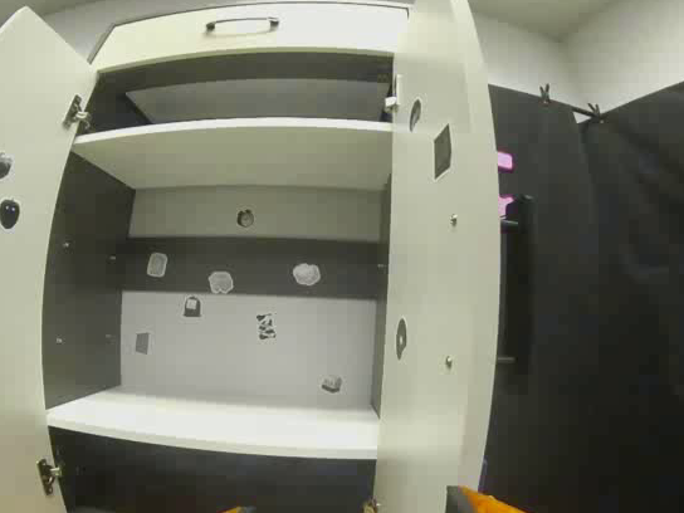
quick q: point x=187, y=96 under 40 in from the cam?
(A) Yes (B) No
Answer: (A)
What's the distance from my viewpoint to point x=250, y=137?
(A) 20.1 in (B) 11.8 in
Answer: (A)
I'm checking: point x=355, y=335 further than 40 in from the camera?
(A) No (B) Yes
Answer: (A)
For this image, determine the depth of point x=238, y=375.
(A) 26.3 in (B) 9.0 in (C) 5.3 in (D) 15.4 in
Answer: (A)
